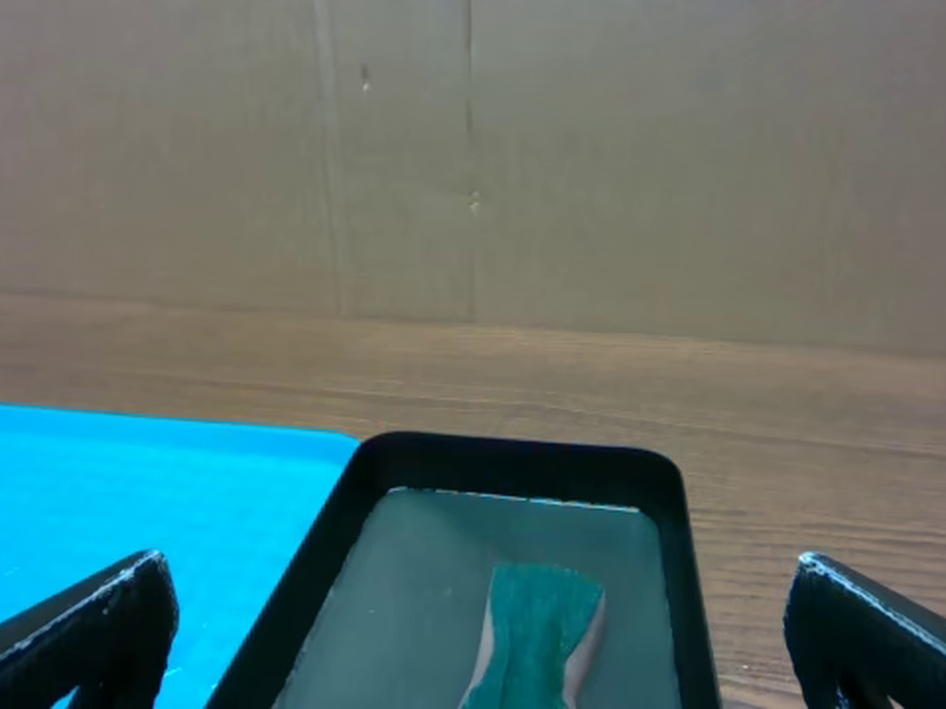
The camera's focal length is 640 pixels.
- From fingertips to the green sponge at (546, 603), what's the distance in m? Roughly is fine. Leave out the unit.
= 0.21
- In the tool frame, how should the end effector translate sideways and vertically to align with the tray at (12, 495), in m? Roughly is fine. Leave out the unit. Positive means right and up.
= [-0.30, -0.18]
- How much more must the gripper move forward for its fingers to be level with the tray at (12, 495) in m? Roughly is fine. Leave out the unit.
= 0.26
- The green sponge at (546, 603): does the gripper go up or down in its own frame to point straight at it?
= down
